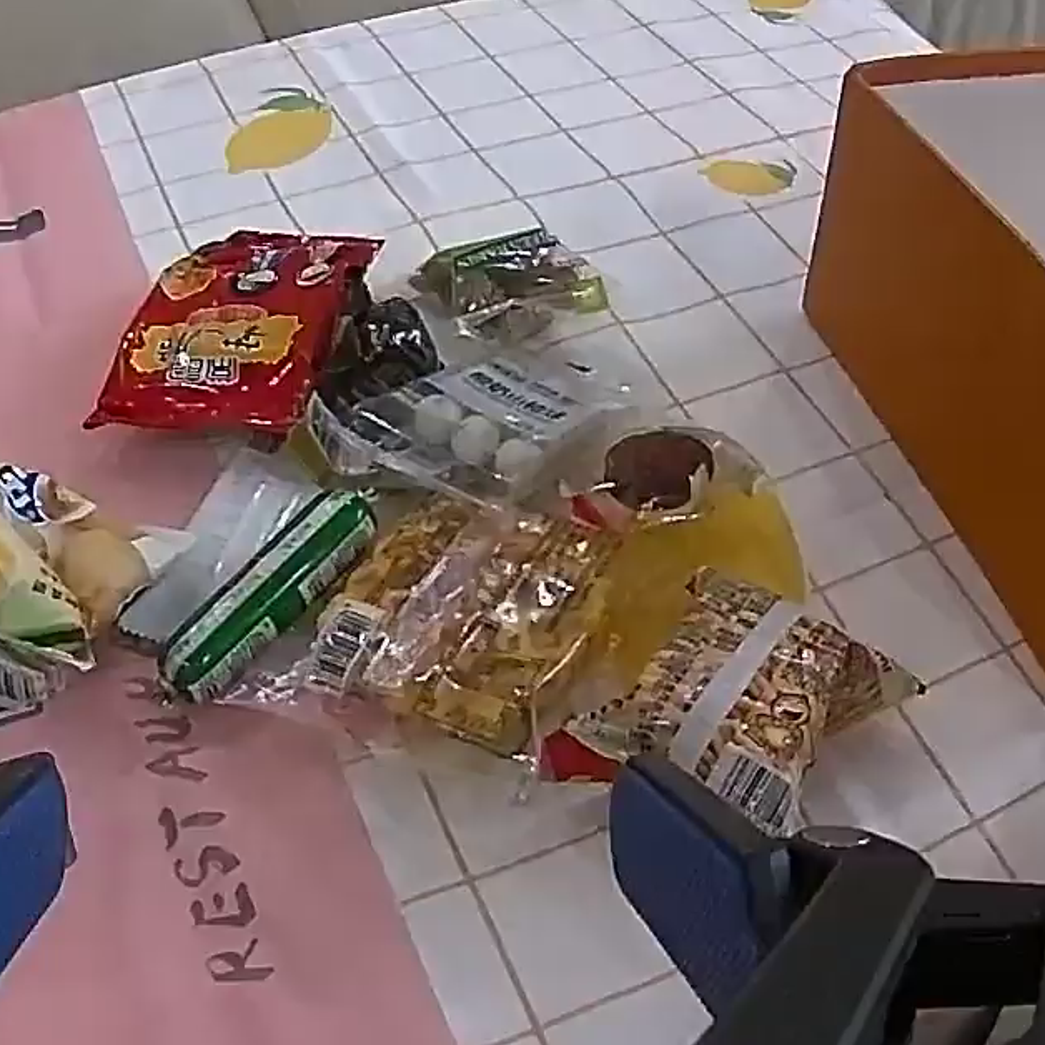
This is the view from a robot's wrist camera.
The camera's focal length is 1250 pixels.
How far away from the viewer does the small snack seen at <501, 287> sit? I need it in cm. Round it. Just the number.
46

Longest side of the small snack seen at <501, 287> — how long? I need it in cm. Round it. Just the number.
6

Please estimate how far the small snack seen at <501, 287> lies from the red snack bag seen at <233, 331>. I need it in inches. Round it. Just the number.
4

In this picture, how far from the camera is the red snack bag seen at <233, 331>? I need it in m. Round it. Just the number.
0.46

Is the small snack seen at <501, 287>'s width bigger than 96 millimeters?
No

